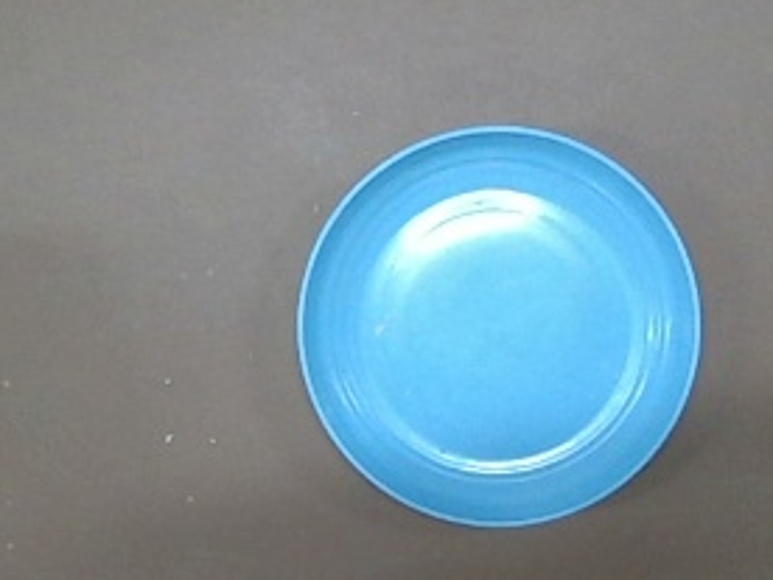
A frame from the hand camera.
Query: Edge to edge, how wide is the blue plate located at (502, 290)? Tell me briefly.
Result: 19.9 cm or so.
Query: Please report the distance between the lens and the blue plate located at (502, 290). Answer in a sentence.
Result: I'd estimate 55.3 cm.
